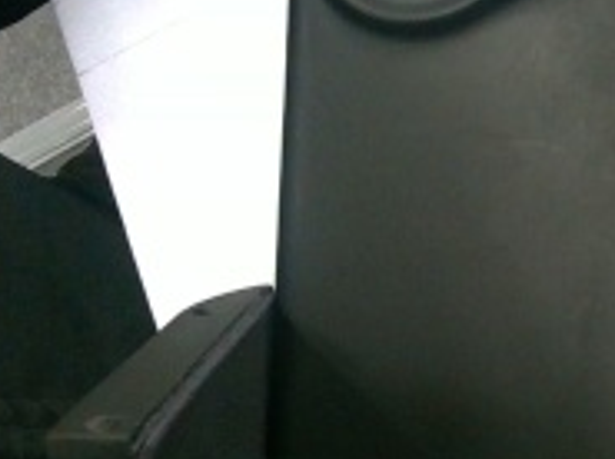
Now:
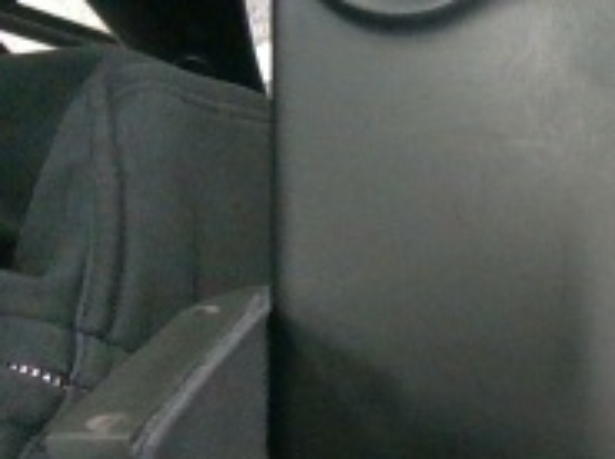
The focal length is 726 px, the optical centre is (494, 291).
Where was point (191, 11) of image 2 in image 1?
out of view
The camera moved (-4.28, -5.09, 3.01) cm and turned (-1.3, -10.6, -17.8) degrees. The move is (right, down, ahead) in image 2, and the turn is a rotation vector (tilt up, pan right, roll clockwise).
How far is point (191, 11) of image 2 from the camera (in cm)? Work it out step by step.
In image 1: out of view, so can't triangulate
Depth by eye ~ 37.7 cm
